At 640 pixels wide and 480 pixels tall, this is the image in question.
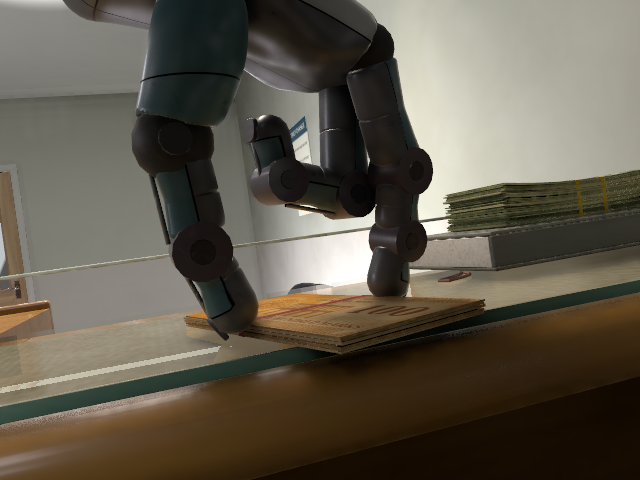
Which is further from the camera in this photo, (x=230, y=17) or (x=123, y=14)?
(x=123, y=14)

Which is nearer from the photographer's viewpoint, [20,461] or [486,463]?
[20,461]

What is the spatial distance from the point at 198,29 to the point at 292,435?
0.460 ft

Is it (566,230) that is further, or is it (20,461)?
(566,230)

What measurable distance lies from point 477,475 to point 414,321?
11.73 inches

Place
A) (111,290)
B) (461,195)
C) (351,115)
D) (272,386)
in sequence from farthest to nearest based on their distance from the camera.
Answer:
(111,290) → (461,195) → (351,115) → (272,386)

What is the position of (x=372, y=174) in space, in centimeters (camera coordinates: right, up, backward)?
(2.4, 3.0, -25.7)

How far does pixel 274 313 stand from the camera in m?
0.25

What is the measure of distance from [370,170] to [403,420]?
117 millimetres

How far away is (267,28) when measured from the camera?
219mm

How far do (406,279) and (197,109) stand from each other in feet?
0.39

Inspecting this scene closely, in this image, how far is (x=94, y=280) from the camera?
189.00 inches

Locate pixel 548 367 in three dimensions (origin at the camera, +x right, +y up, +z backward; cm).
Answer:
(8.4, -4.7, -20.3)

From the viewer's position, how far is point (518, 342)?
0.20 metres

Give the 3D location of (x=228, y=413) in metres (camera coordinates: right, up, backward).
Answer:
(-0.028, -0.054, -0.171)

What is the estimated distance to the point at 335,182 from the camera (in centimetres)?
25.2

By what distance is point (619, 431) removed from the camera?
46.8cm

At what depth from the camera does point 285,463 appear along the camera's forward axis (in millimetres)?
177

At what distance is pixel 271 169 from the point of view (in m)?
0.24

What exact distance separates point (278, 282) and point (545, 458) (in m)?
4.08

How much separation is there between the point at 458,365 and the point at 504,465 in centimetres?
29.0

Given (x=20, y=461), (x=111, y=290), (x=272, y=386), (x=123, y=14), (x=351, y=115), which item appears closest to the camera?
(x=20, y=461)

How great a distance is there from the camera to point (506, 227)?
1.225 feet
